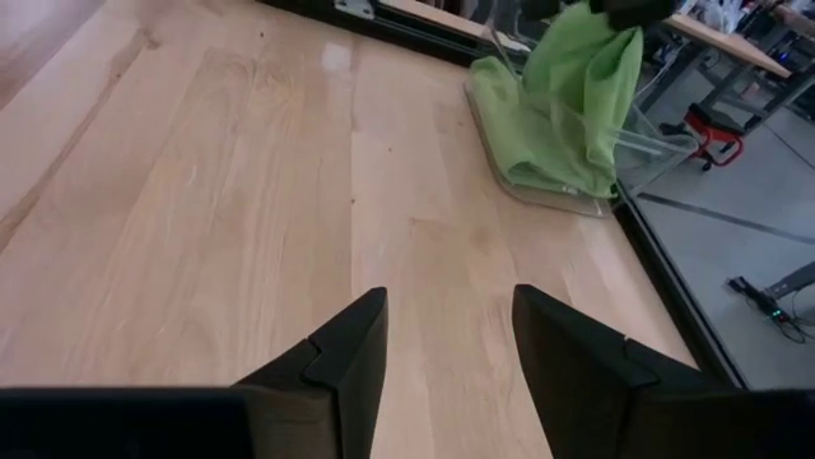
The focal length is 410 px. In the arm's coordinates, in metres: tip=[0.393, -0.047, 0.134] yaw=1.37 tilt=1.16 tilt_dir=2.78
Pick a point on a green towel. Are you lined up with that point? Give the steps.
Green towel: pixel (553, 116)
Going straight down, the gripper lands: below the picture
Error right in the picture ≈ 0.169 m
Error up in the picture ≈ 0.312 m
Picture right, in the arm's axes = (cos(yaw), sin(yaw)) = (cos(1.37), sin(1.37)) = (0.199, 0.980)
Picture up, in the arm's axes = (-sin(yaw), cos(yaw)) = (-0.980, 0.199)
Move = error right × picture right + error up × picture up = 0.169 × (0.199, 0.980) + 0.312 × (-0.980, 0.199) = (-0.272, 0.228) m
Target = tip + move = (0.393, -0.047) + (-0.272, 0.228) = (0.121, 0.181) m
Distance to move = √((-0.272)² + 0.228²) = 0.355 m
Lined up (within 0.02 m)? 0.355 ≥ 0.02, so no
